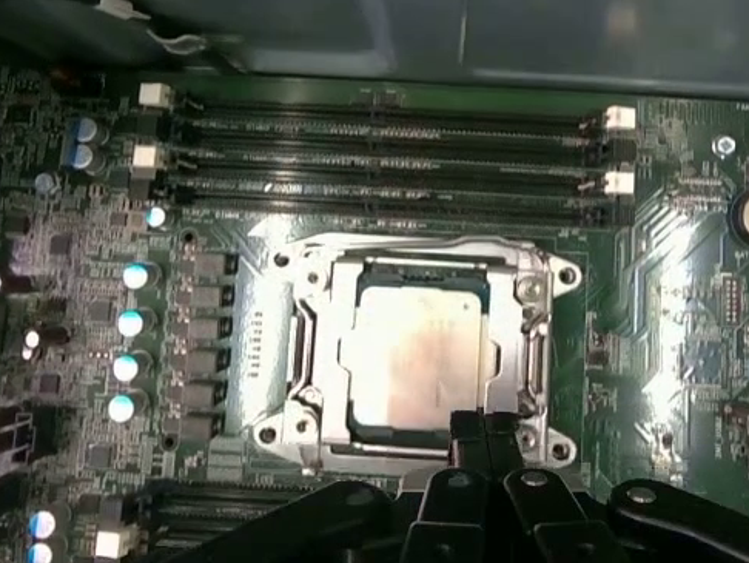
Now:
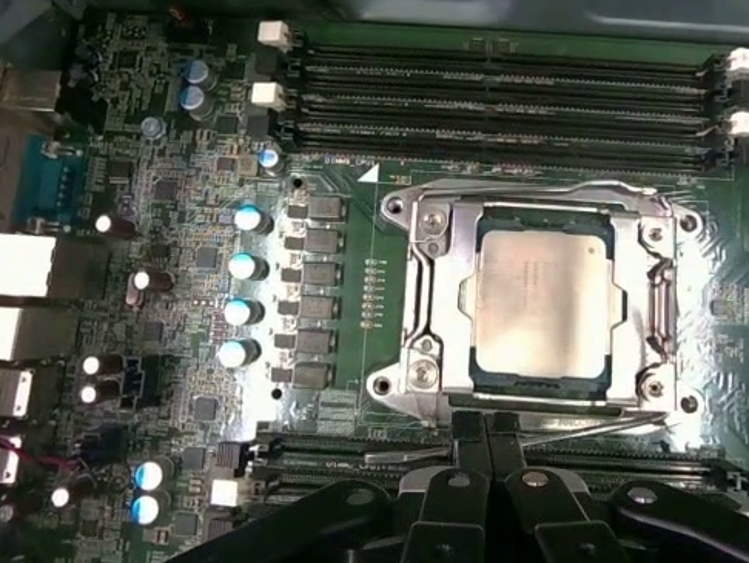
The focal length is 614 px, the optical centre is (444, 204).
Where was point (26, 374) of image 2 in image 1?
out of view
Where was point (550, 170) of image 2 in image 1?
[434, 223]
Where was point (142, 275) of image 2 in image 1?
[33, 334]
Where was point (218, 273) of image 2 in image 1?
[112, 327]
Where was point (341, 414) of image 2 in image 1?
[230, 461]
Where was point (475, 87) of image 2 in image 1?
[360, 141]
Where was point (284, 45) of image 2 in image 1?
[165, 107]
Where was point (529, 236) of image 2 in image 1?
[407, 292]
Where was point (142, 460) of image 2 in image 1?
[39, 507]
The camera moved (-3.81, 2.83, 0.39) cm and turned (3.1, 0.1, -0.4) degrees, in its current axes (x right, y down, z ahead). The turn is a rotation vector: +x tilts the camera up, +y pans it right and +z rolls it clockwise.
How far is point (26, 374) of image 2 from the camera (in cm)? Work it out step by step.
In image 1: out of view, so can't triangulate
Depth by eye ≈ 17.2 cm
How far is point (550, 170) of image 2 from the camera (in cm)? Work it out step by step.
In image 1: (434, 223)
Lens distortion: small
Corrected for the turn = (434, 223) rotated by (-3.1, -0.1, 0.4) degrees = (433, 256)
Disparity in x = 433 - 550 = -117 px
Pixels from centre = 433 - 444 = -11 px
Depth = (focal length * move right - pixels from centre * move ahead) / disparity = (614 * (-3.81) - (-11) * 0.39) / (-117) = (-2339.34 - (-4.29)) / (-117) = -2335.05 / (-117) = 20.0 cm
